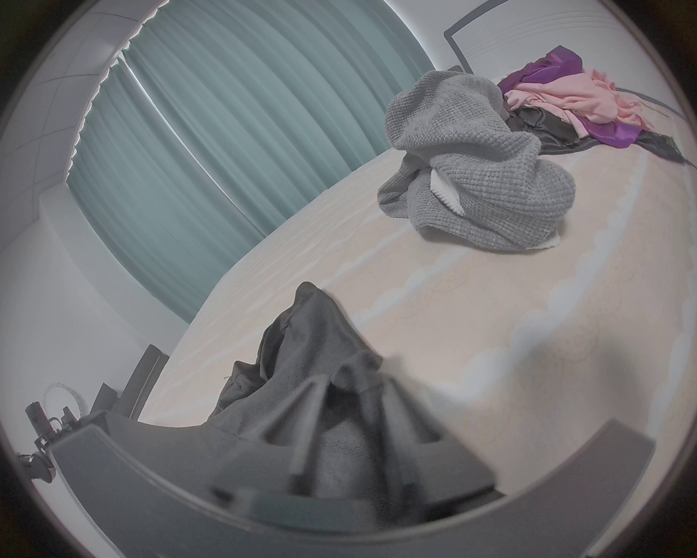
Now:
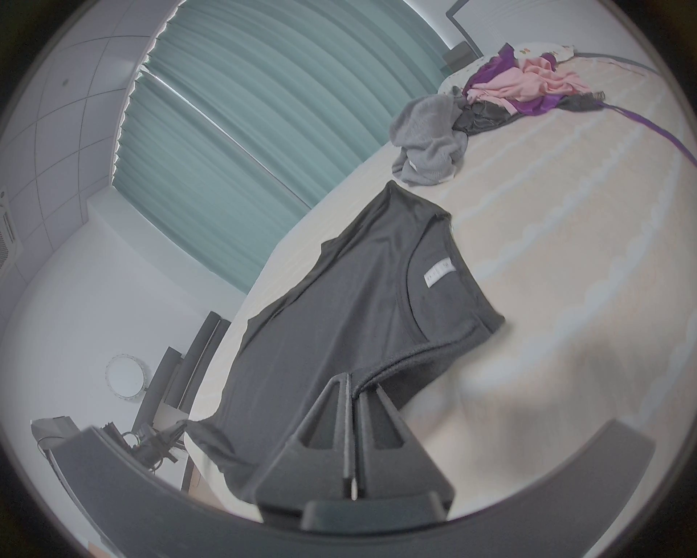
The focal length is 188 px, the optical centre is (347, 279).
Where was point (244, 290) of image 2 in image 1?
[187, 320]
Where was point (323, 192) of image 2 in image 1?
[281, 218]
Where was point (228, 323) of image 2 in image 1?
[166, 357]
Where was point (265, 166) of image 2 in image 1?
[220, 182]
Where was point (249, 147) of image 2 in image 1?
[205, 159]
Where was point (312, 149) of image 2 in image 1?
[274, 168]
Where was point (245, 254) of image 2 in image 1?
[190, 282]
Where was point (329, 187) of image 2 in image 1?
[290, 213]
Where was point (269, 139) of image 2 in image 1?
[228, 152]
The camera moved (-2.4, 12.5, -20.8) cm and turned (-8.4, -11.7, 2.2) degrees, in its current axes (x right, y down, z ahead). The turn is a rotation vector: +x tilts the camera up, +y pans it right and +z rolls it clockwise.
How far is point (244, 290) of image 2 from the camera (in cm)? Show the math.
In image 1: (187, 320)
Lens distortion: too large to triangulate
Estimated depth ≈ 244.2 cm
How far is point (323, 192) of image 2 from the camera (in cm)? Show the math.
In image 1: (281, 218)
Lens distortion: small
Without the rotation = (281, 218) rotated by (8.4, 11.7, -2.2) degrees = (316, 192)
Parallax in x = 316 − 323 = -7 px, too small to triangulate
Estimated depth ≈ 151.8 cm
